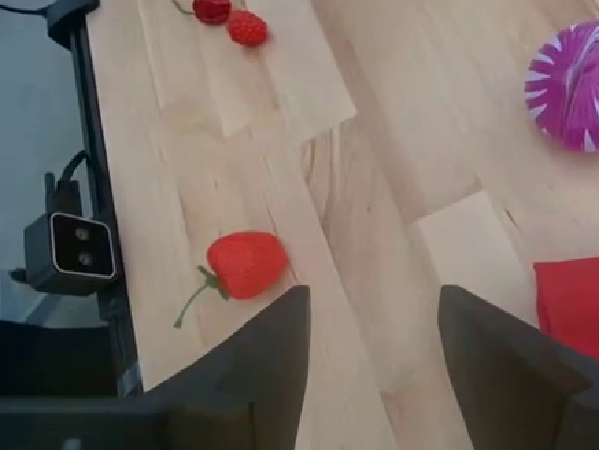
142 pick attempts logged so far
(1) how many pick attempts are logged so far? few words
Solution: 142 pick attempts
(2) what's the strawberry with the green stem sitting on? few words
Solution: on a light wooden surface
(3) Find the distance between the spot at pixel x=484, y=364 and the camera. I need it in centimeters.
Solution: 7.9 cm
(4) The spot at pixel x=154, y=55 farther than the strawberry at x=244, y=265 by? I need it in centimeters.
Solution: 12.1 cm
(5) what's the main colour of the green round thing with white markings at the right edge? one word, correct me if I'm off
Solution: Purple
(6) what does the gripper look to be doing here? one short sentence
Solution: It looks to be reaching down to pick up an item, probably the fruit.
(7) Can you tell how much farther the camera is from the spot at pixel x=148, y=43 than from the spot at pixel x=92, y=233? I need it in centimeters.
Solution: 6.6 cm
